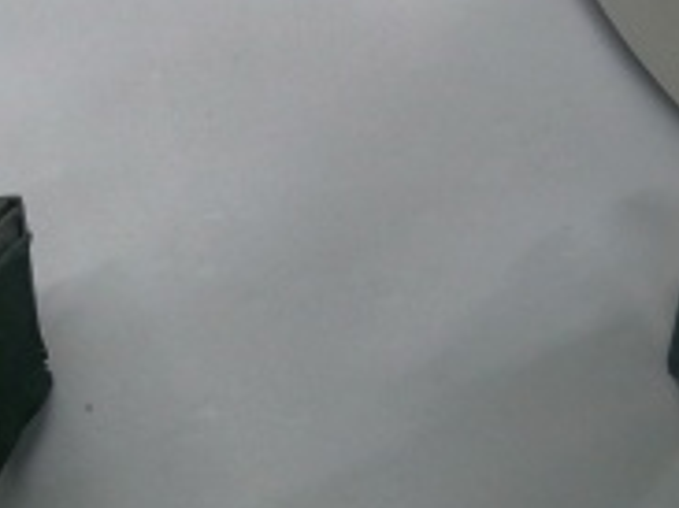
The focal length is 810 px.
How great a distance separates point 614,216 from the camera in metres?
0.114

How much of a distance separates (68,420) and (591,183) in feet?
0.256

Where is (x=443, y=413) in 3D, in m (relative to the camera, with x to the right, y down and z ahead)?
(0.013, 0.020, 0.101)

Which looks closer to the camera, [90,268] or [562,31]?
[90,268]

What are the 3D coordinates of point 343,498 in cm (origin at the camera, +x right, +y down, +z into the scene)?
(0.0, 2.9, 9.7)

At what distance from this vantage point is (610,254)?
111 millimetres

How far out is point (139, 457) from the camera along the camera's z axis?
0.097 meters

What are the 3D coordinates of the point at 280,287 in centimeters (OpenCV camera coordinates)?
(-0.8, 0.4, 10.7)

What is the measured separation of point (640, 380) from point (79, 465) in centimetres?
7.1

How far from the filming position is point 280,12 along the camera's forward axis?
0.416ft

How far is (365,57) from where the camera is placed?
12.4 centimetres

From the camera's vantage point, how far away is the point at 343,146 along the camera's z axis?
117 mm

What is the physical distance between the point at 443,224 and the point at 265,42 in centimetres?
4.0

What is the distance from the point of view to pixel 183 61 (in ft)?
0.401

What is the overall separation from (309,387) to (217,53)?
0.178 feet

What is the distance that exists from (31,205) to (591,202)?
7.9 centimetres

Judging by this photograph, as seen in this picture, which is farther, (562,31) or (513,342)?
(562,31)

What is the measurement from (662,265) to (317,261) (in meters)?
0.047

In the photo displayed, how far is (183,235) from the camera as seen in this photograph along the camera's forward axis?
0.110m

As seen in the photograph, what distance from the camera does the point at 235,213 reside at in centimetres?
11.2
